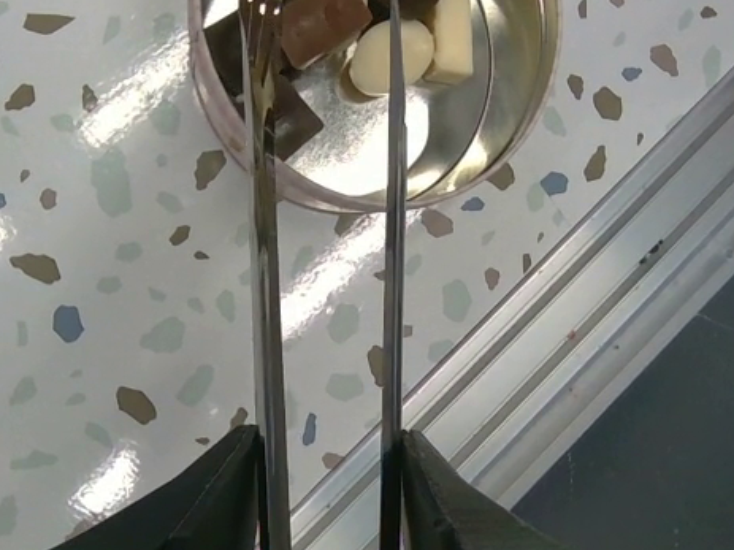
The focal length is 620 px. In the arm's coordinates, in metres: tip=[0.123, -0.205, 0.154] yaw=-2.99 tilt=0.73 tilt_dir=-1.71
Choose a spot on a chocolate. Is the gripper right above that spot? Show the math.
Chocolate: pixel (328, 16)
Going straight down, the gripper lands at: (263, 344)
Offset right in the image ≈ 0.023 m
Offset up in the image ≈ 0.131 m
Image right, in the arm's axes = (cos(yaw), sin(yaw)) = (cos(-2.99), sin(-2.99)) = (-0.989, -0.151)
Image up, in the arm's axes = (-sin(yaw), cos(yaw)) = (0.151, -0.989)
Move = offset right * image right + offset up * image up = 0.023 * (-0.989, -0.151) + 0.131 * (0.151, -0.989) = (-0.003, -0.133) m
Target = tip + move = (0.123, -0.205) + (-0.003, -0.133) = (0.120, -0.338) m
Distance to move = sqrt((-0.003)^2 + (-0.133)^2) = 0.133 m
Lined up (within 0.02 m)? 0.133 >= 0.02, so no
